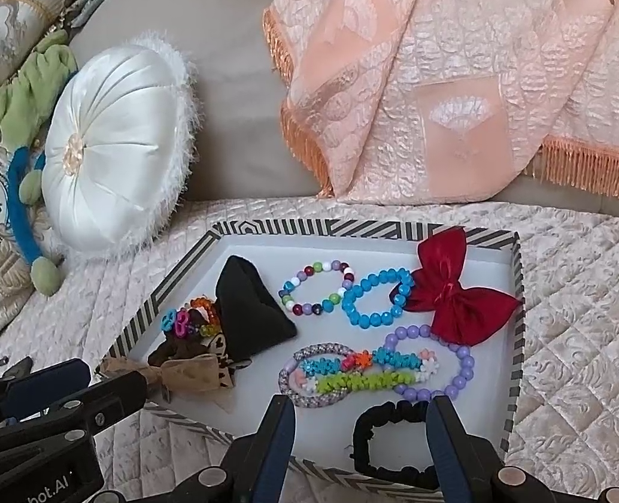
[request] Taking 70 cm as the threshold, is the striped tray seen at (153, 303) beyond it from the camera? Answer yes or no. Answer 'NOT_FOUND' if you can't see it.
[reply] no
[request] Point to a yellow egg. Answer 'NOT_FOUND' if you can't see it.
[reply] NOT_FOUND
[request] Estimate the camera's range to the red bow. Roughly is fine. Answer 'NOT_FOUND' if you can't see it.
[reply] 26 cm
